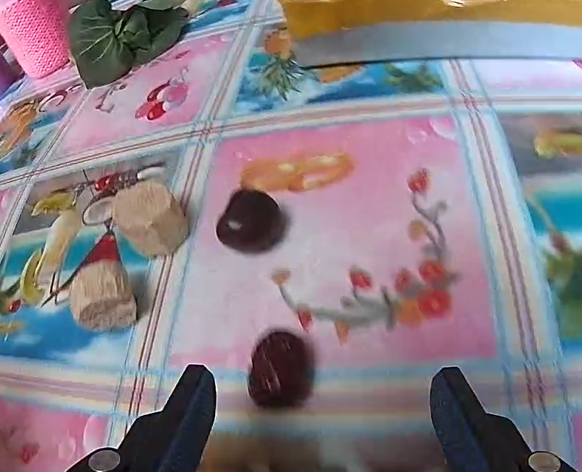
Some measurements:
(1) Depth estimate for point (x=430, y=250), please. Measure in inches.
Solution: 6.5 inches
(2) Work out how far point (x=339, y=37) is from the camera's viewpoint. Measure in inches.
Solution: 9.4 inches
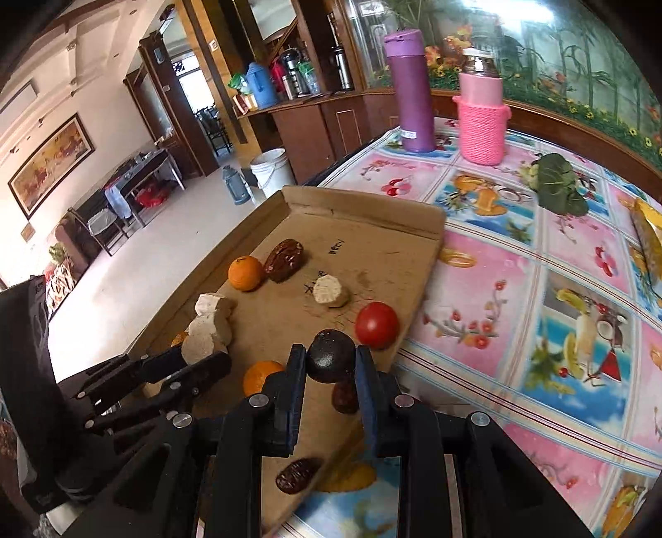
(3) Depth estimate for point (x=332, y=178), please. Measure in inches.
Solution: 14.0 inches
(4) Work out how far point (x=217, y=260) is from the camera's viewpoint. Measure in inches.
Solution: 10.2 inches
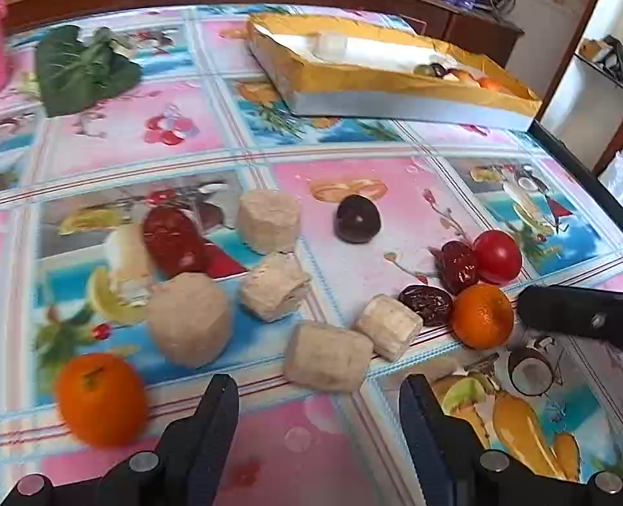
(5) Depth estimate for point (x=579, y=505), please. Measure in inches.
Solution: 2.3 inches
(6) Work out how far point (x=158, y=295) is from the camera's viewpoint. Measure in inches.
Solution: 5.6 inches
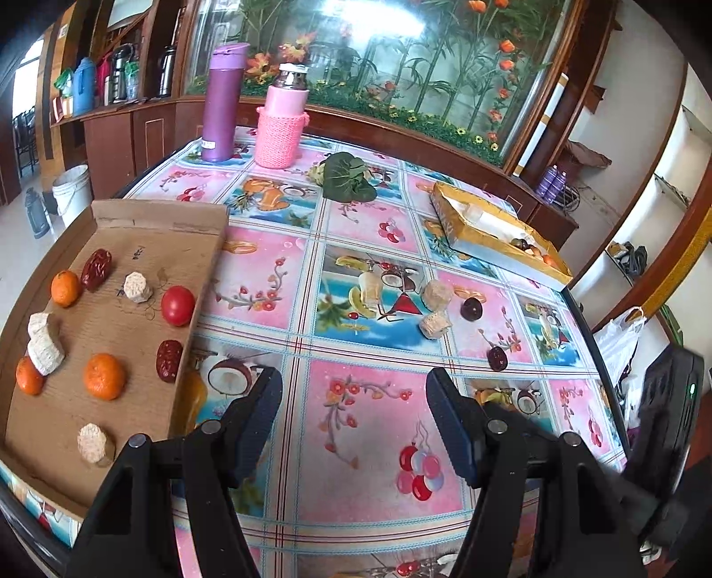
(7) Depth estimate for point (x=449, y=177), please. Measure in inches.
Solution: 23.3 inches
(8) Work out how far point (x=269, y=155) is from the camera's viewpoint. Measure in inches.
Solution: 15.6 inches
